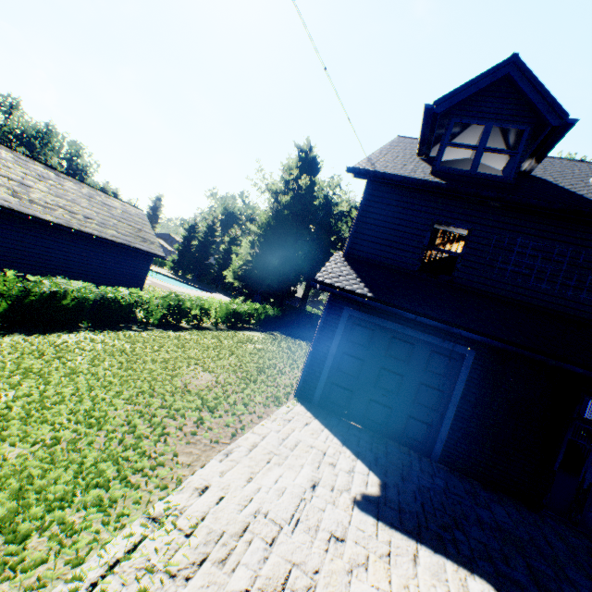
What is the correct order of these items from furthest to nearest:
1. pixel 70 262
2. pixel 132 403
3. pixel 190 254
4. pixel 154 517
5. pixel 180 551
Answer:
pixel 190 254
pixel 70 262
pixel 132 403
pixel 154 517
pixel 180 551

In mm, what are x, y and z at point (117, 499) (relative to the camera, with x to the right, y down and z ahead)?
(-1992, 2271, 3311)

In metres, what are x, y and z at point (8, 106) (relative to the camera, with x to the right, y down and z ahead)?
(-74.35, -48.97, 76.62)

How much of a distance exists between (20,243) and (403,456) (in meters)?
15.1

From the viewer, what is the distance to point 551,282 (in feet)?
23.5

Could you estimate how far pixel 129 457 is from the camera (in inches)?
167

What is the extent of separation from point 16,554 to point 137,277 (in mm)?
15929

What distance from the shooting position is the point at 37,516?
302 cm

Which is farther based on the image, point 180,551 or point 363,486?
point 363,486

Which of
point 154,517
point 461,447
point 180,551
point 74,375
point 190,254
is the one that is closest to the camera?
point 180,551

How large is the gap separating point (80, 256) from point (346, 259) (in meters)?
12.5

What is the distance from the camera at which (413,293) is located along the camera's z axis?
7.41 m

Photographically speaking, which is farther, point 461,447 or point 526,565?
point 461,447

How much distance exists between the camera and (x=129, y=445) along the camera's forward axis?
4.62 meters

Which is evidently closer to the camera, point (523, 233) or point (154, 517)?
point (154, 517)

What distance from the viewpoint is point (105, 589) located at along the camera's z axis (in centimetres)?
260

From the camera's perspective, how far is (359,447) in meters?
6.87

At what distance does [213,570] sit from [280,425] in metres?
3.57

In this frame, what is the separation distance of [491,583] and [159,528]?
4482mm

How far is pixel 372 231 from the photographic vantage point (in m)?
8.59

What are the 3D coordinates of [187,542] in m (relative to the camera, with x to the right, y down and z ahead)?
(-1.19, 2.69, 3.23)

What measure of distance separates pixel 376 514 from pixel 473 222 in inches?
280

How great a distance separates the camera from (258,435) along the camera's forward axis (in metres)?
5.86
